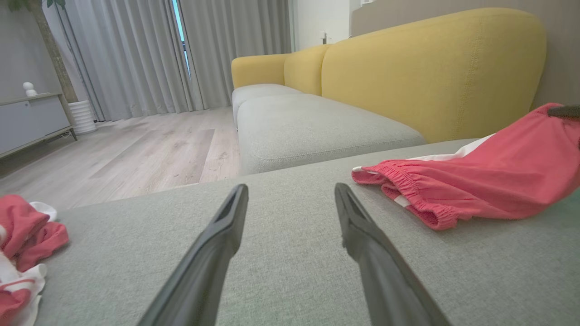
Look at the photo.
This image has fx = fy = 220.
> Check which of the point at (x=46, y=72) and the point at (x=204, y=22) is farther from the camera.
the point at (x=204, y=22)
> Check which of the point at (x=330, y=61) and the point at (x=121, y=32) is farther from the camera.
the point at (x=121, y=32)
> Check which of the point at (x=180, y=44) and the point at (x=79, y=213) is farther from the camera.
the point at (x=180, y=44)
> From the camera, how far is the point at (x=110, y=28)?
2.72 m
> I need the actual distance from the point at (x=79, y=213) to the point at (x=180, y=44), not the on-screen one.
3.45 m
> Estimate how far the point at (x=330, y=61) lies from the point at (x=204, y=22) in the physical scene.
2.49 m
